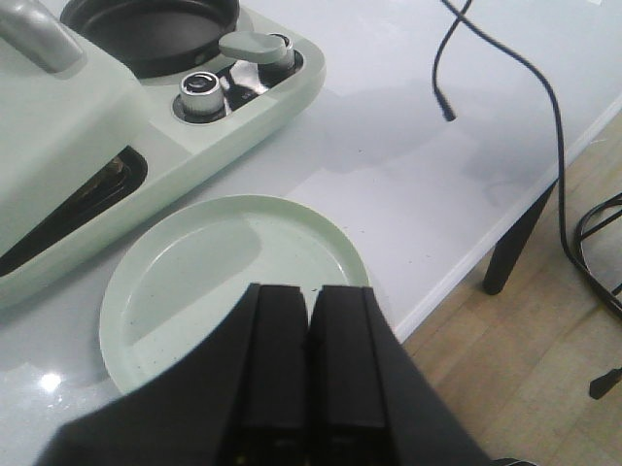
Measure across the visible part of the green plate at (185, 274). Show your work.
Real size ≈ 17.7 cm
Opposite edges: (100, 324), (331, 224)
Size in pixels = √((331 − 100)² + (324 − 224)²) = 252 px
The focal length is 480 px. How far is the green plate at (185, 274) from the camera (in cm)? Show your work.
Distance = focal length × real size / size in pixels = 480 × 17.7 / 252 = 33.7 cm
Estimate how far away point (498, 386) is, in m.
1.16
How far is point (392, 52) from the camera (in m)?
0.55
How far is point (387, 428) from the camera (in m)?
0.07
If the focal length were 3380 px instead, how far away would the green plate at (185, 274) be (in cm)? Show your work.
Distance = focal length × real size / size in pixels = 3380 × 17.7 / 252 = 237.4 cm
